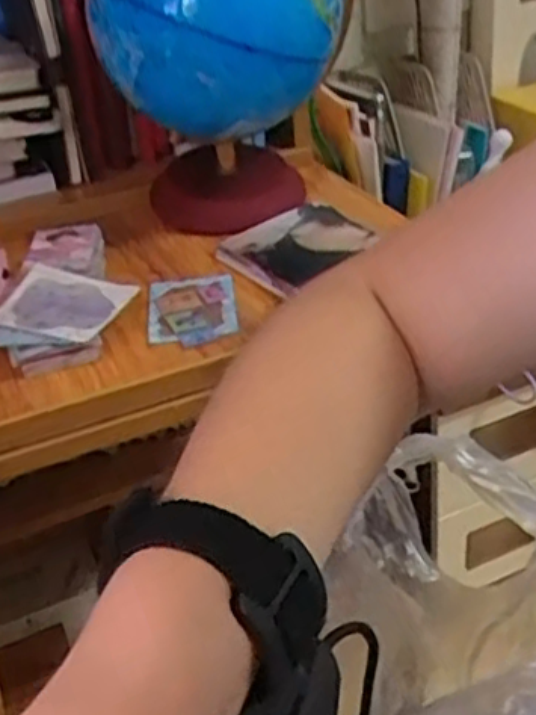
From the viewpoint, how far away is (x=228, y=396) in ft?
0.923

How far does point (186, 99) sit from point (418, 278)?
1.500ft

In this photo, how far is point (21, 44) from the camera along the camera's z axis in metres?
0.875

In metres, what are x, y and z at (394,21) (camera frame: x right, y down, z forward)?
(0.177, -0.466, 1.221)

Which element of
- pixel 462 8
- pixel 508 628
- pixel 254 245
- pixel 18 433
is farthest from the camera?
pixel 462 8

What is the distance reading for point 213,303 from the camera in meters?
0.710

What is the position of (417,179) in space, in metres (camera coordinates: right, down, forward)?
(0.199, -0.237, 1.161)

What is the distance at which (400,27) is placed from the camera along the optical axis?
1228mm

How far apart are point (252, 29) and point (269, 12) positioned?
0.79 inches

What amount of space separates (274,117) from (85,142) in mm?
290

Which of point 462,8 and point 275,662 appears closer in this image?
point 275,662

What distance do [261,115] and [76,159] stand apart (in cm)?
25.3

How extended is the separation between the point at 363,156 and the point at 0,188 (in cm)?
42.4

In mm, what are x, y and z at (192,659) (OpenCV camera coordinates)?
(-17, 67, 191)

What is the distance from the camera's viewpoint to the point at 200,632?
0.198 meters

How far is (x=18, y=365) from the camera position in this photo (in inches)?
25.00

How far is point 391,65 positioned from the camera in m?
1.242

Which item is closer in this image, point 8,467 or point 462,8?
point 8,467

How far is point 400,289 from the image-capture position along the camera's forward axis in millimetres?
336

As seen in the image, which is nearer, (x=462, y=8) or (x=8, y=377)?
(x=8, y=377)

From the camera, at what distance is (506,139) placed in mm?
1140

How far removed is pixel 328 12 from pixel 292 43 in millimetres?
42

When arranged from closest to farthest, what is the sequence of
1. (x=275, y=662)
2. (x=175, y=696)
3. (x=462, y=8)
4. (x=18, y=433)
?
(x=175, y=696) < (x=275, y=662) < (x=18, y=433) < (x=462, y=8)
